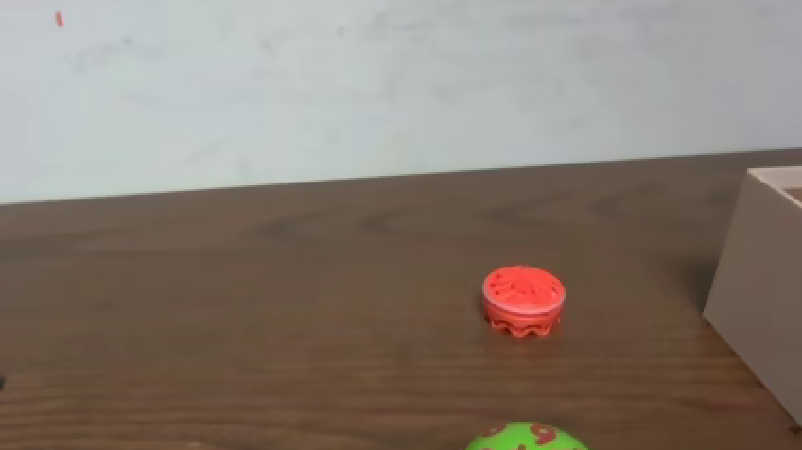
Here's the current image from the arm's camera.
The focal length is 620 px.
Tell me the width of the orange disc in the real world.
Approximately 4.8cm.
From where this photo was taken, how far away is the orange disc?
The camera is 39.1cm from the orange disc.
